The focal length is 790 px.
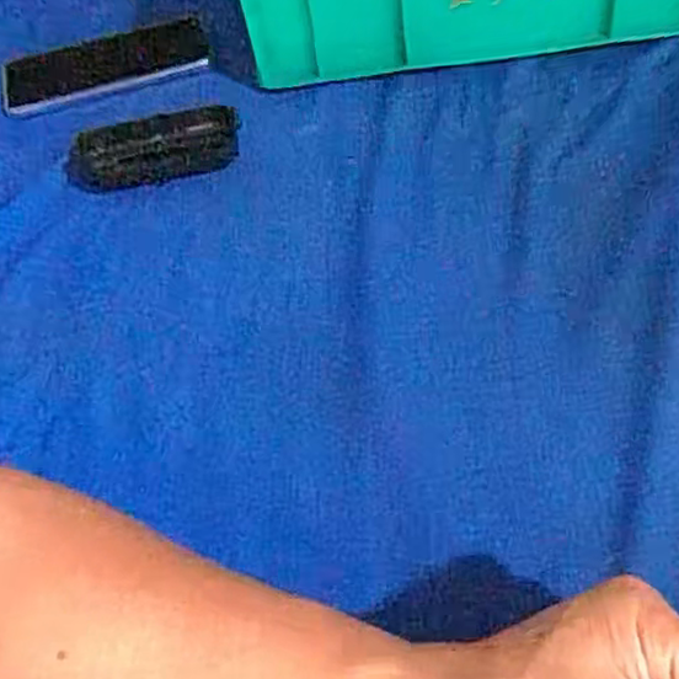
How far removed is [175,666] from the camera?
305mm

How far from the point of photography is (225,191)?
56.5cm

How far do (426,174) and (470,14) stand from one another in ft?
0.412

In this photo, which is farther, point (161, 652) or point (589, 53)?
point (589, 53)

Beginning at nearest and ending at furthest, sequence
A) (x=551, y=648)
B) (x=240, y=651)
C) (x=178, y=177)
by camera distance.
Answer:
(x=551, y=648)
(x=240, y=651)
(x=178, y=177)

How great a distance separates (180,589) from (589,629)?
153 millimetres

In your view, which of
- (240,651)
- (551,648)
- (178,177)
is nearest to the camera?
(551,648)

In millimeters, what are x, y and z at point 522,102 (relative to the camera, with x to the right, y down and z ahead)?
(137, -178, 573)

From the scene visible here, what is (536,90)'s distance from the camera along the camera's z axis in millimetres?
573

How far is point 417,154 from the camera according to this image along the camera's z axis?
58.0 cm

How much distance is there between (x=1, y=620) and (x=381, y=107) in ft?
1.385

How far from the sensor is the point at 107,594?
315 millimetres

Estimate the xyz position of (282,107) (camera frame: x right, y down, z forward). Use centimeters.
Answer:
(-4.3, -17.5, 59.2)

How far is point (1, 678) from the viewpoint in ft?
1.056

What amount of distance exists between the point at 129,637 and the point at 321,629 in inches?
2.84

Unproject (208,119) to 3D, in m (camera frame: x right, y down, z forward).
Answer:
(-0.094, -0.159, 0.573)

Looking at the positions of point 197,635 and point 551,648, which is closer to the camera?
point 551,648

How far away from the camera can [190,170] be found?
56.6 centimetres

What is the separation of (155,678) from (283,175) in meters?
0.362

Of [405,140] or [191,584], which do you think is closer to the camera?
[191,584]

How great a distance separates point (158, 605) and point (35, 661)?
51mm

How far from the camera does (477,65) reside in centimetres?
60.2

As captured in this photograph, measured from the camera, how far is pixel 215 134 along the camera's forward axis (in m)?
0.568
